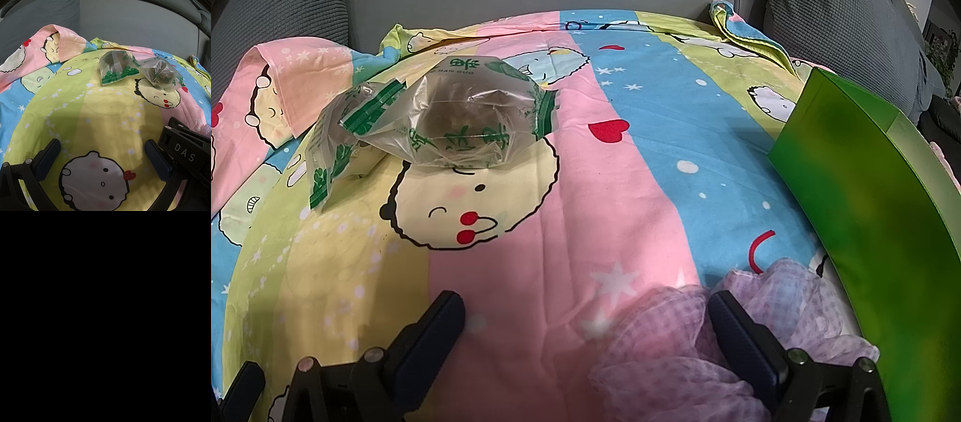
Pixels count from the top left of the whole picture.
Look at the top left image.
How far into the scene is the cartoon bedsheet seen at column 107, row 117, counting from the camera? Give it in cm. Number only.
13.1
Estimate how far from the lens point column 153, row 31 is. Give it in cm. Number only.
36.7
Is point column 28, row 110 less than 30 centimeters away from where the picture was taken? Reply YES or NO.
YES
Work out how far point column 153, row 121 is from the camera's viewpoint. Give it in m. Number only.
0.127
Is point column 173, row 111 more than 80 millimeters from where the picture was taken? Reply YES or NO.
YES
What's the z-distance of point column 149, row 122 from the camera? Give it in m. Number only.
0.127
